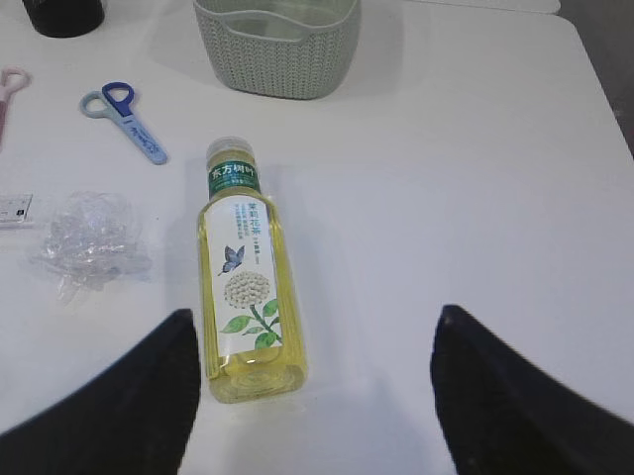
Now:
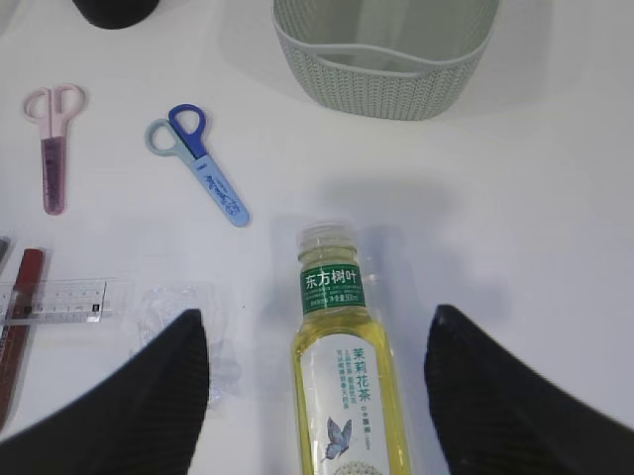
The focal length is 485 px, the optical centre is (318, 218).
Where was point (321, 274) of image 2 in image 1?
[225, 167]
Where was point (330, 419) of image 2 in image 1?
[227, 246]
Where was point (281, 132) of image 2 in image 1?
[198, 104]
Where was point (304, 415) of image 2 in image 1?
[205, 250]
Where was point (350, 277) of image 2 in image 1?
[248, 171]
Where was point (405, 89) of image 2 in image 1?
[293, 57]
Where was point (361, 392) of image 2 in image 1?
[253, 229]
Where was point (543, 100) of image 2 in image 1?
[399, 91]
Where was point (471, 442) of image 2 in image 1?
on the gripper
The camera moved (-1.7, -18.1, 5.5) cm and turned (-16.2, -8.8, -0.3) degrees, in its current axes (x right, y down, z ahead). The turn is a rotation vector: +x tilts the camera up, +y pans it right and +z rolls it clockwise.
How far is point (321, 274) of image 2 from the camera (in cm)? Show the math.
Match in image 1: (225, 167)
Lens distortion: small
With the camera's turn undone = (225, 167) rotated by (16.2, 8.8, 0.3) degrees = (298, 22)
Parallax in y = 22 - 274 = -252 px
Pixels from centre = 22 - 218 = -196 px
Depth = (focal length * move down - pixels from centre * move ahead) / parallax = (485 * (-18.1) - (-196) * 5.5) / (-252) = (-8778.5 - (-1078)) / (-252) = -7700.5 / (-252) = 30.6 cm
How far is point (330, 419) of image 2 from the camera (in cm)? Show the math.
Match in image 1: (227, 246)
Lens distortion: small
With the camera's turn undone = (227, 246) rotated by (16.2, 8.8, 0.3) degrees = (302, 107)
Parallax in y = 107 - 419 = -312 px
Pixels from centre = 107 - 218 = -111 px
Depth = (focal length * move down - pixels from centre * move ahead) / parallax = (485 * (-18.1) - (-111) * 5.5) / (-312) = (-8778.5 - (-610.5)) / (-312) = -8168 / (-312) = 26.2 cm
